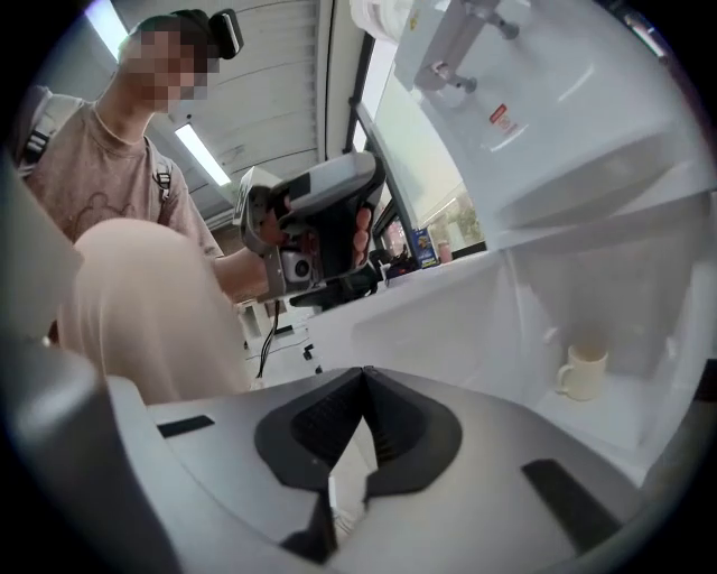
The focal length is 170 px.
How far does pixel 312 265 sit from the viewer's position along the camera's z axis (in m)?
0.176

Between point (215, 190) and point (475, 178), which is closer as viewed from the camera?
point (475, 178)

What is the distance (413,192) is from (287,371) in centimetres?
189.6

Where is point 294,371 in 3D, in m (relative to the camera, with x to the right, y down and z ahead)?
(-0.569, 0.730, 1.283)

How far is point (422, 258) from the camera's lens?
118.6 cm

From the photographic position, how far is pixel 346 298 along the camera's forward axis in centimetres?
103.9

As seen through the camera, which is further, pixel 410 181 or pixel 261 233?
pixel 410 181

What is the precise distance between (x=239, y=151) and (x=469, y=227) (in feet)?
10.458

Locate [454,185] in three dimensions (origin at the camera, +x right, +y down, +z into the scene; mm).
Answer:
(584, -628, 910)

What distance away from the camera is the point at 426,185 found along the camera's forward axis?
114.6cm

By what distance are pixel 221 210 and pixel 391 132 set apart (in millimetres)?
3580

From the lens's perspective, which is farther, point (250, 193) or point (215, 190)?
point (215, 190)

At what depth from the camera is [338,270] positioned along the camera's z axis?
185 millimetres

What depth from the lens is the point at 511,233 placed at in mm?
178

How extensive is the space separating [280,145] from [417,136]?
227.2 centimetres

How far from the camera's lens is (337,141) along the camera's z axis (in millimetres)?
2072

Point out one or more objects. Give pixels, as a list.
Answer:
- pale mug [579, 369]

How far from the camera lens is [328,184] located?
114 mm
